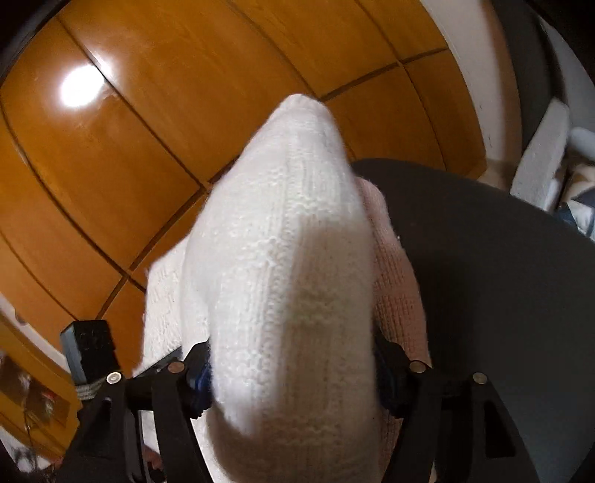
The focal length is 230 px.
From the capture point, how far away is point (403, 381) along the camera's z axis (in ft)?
0.218

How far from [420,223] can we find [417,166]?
5.95 inches

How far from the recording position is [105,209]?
1.528 feet

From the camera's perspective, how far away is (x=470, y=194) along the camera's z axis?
0.744ft

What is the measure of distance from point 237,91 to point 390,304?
612mm

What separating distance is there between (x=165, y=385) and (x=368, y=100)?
79.3cm

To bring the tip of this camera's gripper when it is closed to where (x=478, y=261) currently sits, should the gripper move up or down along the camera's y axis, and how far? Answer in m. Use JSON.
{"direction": "up", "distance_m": 0.036}

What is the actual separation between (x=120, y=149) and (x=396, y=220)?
653 mm

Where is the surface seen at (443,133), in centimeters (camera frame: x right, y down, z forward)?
(60.3, -52.3, 68.6)

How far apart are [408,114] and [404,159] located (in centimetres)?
17.5

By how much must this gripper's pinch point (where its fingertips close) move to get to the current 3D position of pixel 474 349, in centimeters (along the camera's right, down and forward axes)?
(14.2, 3.5, 0.3)

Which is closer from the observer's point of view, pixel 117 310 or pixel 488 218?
pixel 488 218

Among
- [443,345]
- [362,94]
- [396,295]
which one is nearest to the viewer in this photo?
[396,295]

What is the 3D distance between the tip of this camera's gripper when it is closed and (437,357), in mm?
124

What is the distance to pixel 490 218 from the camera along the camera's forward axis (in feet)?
0.618

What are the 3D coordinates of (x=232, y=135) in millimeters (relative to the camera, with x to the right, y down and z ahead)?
(-165, -327, 516)

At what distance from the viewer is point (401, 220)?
27.9cm

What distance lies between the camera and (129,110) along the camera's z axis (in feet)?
1.221

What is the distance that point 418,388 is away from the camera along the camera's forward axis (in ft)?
0.194

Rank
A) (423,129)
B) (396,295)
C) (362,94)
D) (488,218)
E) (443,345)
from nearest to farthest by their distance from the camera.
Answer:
(396,295), (443,345), (488,218), (362,94), (423,129)

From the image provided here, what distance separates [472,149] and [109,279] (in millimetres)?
1576

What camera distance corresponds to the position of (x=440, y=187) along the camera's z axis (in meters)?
0.268

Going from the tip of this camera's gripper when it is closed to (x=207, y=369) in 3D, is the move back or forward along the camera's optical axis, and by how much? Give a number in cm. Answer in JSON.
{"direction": "back", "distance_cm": 5.3}

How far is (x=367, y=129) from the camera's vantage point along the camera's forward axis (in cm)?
61.4

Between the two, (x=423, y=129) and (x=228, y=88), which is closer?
(x=228, y=88)

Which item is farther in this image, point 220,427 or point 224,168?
point 224,168

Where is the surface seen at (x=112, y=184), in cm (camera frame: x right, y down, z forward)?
(-49.8, -20.8, 44.7)
